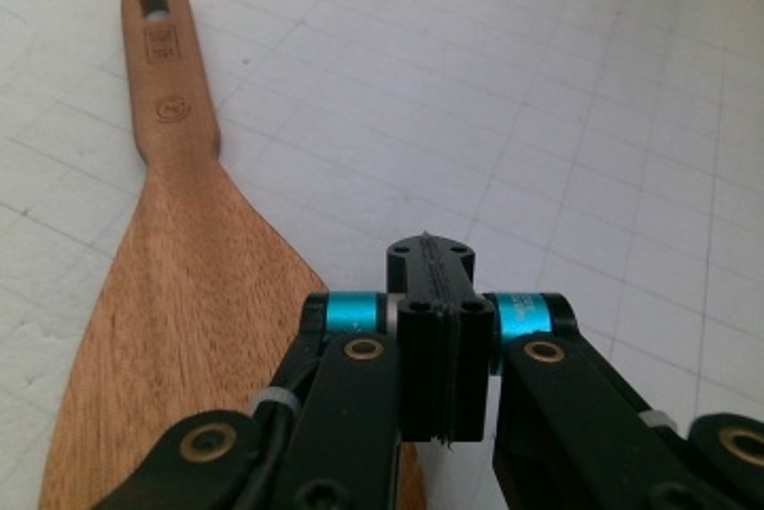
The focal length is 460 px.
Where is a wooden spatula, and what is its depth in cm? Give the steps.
Position in the image: (192, 326)
Opposite edges: (117, 254), (320, 288)
Size in the image = √((320 - 117)² + (288 - 254)²) = 206 px
True size ≈ 5.4 cm
Depth = focal length × true size / size in the image = 460 × 5.4 / 206 = 12.1 cm
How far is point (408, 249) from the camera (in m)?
0.10
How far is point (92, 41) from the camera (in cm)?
16.9
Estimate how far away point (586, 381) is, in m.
0.06
